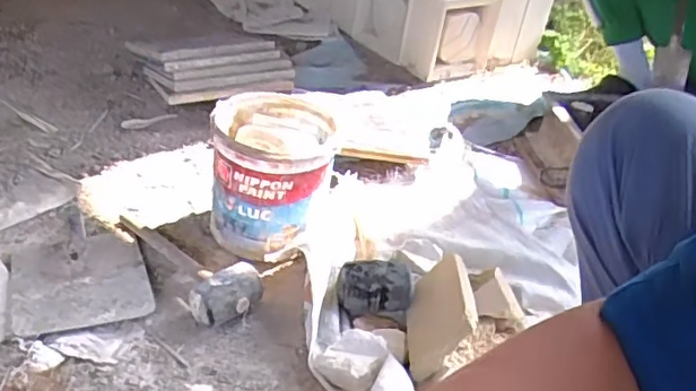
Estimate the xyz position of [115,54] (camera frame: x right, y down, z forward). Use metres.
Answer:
(-0.510, -0.309, 1.398)

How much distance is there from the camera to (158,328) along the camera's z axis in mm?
815

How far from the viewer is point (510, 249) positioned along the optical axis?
1006mm

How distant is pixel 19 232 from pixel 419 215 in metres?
0.654

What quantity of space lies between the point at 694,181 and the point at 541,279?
0.496 metres

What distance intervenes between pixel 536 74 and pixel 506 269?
1.023 metres

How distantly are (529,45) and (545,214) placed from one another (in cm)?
86.9

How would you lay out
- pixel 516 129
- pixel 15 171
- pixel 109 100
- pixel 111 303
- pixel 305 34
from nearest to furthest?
pixel 111 303 → pixel 15 171 → pixel 109 100 → pixel 516 129 → pixel 305 34

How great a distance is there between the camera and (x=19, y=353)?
705 millimetres

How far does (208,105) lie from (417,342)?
662 mm

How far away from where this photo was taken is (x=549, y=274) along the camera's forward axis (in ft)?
3.170

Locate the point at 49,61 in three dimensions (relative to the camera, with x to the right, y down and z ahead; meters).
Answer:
(-0.640, -0.287, 1.364)

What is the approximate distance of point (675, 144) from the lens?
491 millimetres

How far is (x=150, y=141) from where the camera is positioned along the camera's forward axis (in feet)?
3.778

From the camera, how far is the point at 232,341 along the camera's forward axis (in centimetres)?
81.0

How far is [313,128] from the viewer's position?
94.8 centimetres

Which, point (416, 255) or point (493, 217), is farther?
point (493, 217)

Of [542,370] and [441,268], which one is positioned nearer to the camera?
[542,370]

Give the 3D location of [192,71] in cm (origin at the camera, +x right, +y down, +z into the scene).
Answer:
(-29.6, -23.6, 121.5)

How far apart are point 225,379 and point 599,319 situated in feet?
1.721

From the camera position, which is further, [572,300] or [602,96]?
[602,96]

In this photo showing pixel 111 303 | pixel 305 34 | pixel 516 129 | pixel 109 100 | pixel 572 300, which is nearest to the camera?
pixel 111 303

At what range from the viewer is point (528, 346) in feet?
1.120
